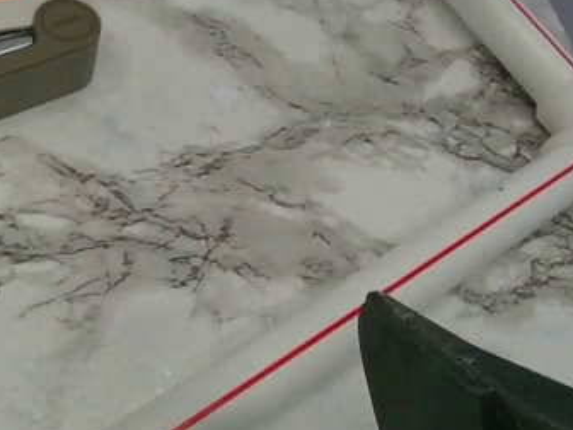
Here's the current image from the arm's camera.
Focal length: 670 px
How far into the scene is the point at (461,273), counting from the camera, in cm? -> 27.3
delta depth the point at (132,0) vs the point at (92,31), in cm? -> 4.9
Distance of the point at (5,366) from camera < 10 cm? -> No.
